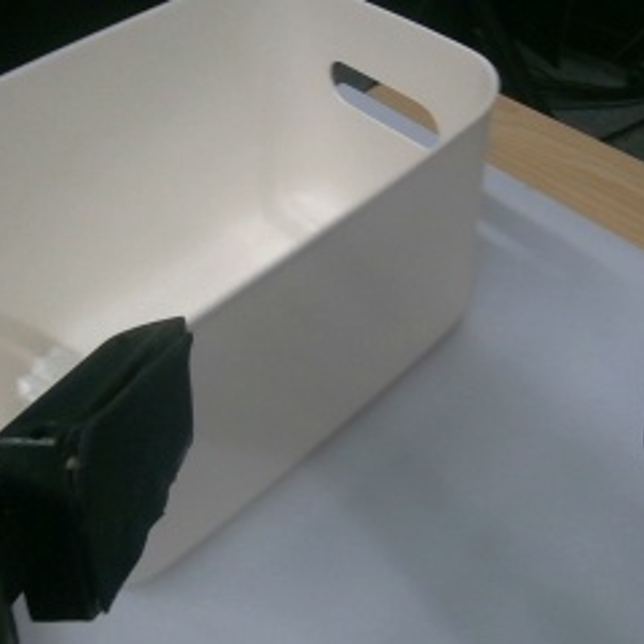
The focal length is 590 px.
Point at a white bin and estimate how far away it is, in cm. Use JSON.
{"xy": [159, 181], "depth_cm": 34.6}
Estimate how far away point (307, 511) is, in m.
0.281
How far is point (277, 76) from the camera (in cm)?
34.4
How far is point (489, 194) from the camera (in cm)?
40.2
